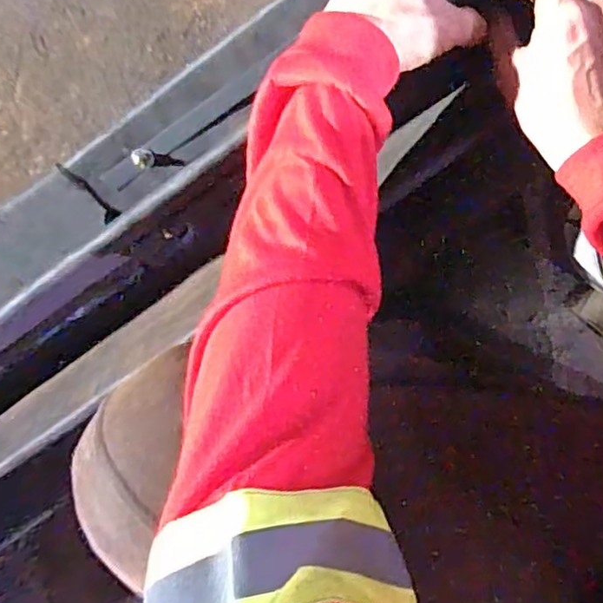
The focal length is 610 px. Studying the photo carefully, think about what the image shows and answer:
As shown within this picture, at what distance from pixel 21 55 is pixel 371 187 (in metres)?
0.683

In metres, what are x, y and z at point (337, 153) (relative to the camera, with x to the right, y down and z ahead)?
(0.019, -0.074, 0.294)

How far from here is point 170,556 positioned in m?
0.250

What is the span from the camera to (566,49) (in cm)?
29.0

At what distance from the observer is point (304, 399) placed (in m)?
0.274

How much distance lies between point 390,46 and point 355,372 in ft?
0.558

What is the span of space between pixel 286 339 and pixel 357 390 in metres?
0.055

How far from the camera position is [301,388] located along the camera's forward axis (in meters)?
0.274

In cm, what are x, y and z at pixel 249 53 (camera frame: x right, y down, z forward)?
(-3.5, -18.1, 43.3)

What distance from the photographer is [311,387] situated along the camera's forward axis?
27.9 centimetres

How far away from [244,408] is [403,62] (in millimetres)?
197

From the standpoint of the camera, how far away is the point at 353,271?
0.305 metres

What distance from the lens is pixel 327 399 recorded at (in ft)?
0.936

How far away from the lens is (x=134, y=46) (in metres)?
0.766

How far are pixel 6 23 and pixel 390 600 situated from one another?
83.0 centimetres

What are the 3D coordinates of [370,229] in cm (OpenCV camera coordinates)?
(3.8, -3.9, 31.8)

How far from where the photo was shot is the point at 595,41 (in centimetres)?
28.6
